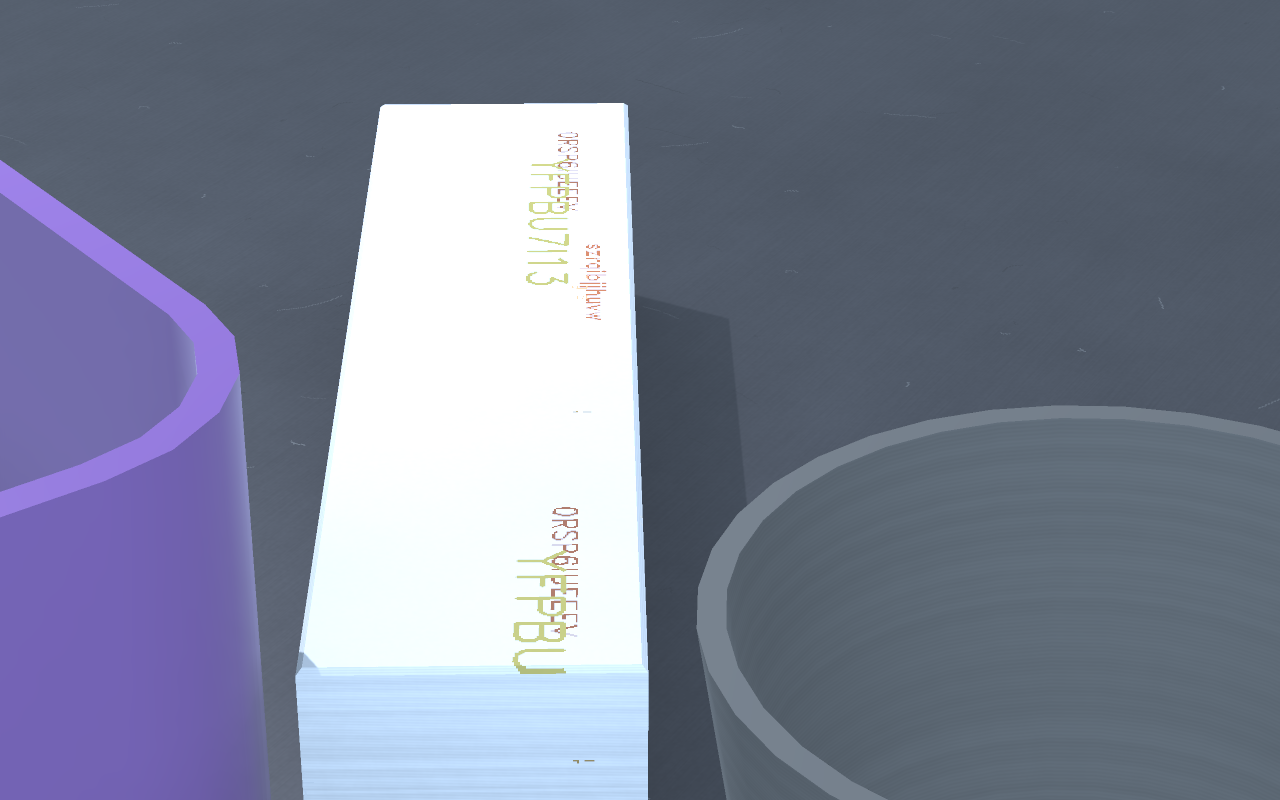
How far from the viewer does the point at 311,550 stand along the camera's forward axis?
474 mm

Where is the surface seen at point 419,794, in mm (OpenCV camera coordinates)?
(-29, 51, 384)

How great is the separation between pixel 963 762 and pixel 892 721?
0.013m

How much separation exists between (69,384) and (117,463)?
0.069 m

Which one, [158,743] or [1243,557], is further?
[158,743]

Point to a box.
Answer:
(484,473)

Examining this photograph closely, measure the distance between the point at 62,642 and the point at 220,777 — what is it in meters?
0.037

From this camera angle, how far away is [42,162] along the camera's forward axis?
0.607m

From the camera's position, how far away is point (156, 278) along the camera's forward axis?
384 mm

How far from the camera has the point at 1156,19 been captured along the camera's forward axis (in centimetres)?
67.6

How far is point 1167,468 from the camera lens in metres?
0.337

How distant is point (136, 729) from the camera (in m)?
0.355

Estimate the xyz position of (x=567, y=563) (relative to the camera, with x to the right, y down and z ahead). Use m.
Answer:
(-0.010, 0.022, 0.397)

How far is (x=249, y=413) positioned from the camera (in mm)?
514

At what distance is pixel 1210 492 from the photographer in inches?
13.25

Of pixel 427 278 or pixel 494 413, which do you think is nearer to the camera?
pixel 494 413

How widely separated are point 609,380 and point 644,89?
0.208 meters

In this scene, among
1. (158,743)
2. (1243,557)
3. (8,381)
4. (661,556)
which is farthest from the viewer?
(661,556)
